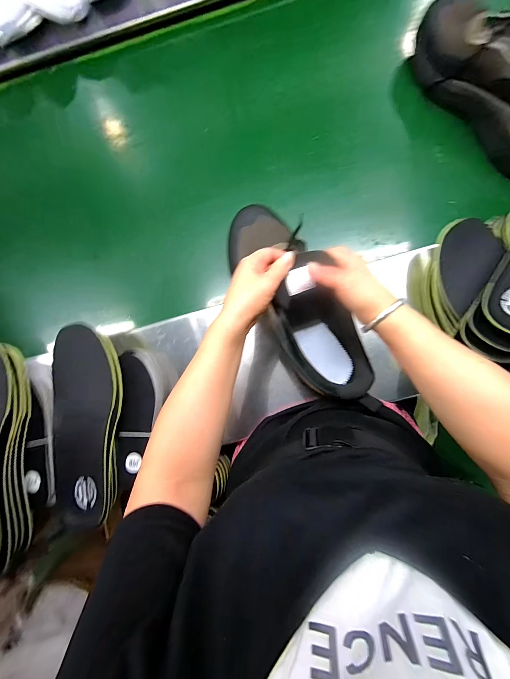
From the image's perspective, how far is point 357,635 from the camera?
129 mm

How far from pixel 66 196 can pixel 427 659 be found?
2.539ft

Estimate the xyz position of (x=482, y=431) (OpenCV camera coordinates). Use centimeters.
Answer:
(20.1, 8.1, 23.7)

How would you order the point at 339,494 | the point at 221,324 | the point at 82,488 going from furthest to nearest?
1. the point at 82,488
2. the point at 221,324
3. the point at 339,494

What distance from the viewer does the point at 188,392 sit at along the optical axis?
0.284 m

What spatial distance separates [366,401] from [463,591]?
0.203 meters

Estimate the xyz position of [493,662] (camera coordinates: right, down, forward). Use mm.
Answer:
(104, 141, 118)

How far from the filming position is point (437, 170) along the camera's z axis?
480 mm

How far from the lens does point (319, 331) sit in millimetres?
431

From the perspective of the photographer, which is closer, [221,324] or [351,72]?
[221,324]

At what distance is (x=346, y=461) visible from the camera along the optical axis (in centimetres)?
24.3

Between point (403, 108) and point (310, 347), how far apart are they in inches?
18.70

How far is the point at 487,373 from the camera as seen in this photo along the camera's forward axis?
237 mm

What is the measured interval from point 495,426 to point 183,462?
0.281m

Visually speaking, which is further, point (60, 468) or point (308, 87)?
point (308, 87)

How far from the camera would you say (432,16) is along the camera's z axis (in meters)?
0.428

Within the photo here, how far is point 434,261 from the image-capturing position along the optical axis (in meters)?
0.416

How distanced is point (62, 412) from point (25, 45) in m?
0.718

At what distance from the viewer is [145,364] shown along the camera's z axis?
0.432m

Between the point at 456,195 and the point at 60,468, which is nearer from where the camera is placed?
the point at 60,468

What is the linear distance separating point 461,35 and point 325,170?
0.255 m

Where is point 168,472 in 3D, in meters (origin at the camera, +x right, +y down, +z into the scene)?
(-0.083, 0.128, 0.258)

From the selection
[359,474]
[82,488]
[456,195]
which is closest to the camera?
[359,474]
